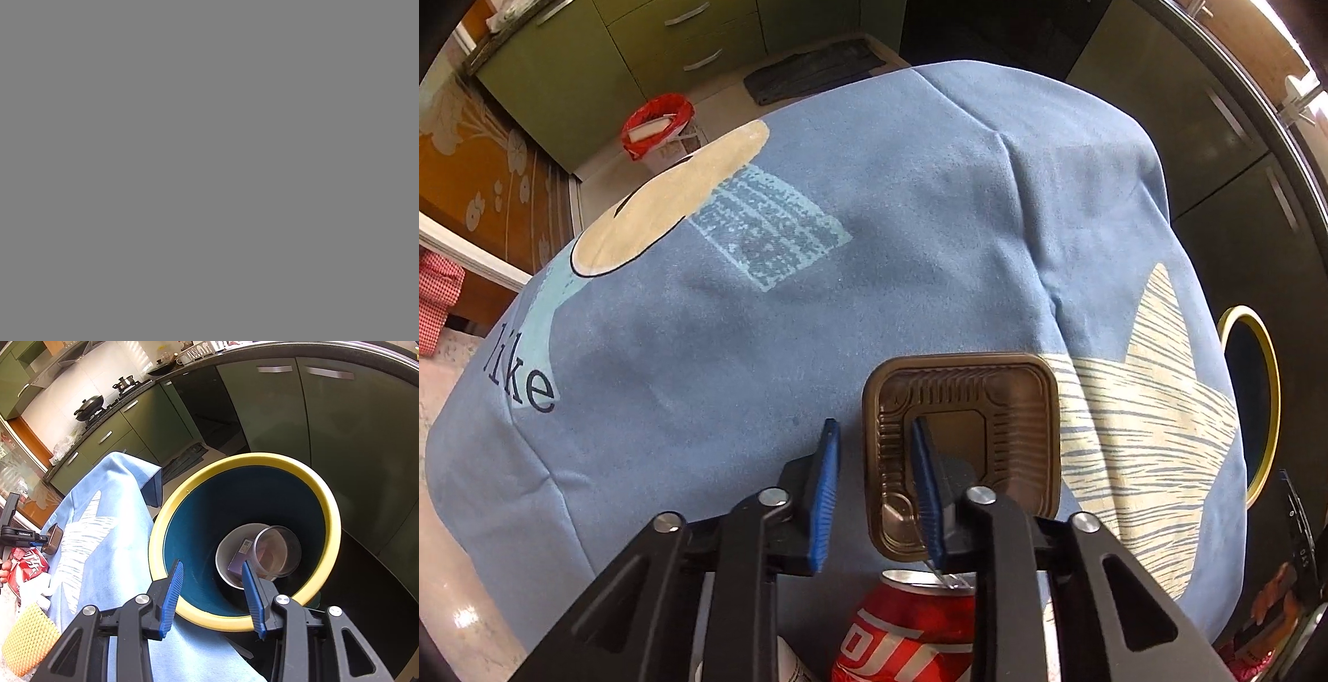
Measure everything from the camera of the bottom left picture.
| distance between the yellow-rimmed bin near x=325, y=516 and pixel x=120, y=470 (centimetres) | 36 |
| more distant of pixel x=208, y=387 / the yellow-rimmed bin near x=325, y=516 | pixel x=208, y=387 |
| pixel x=120, y=470 depth value (centimetres) | 33 |
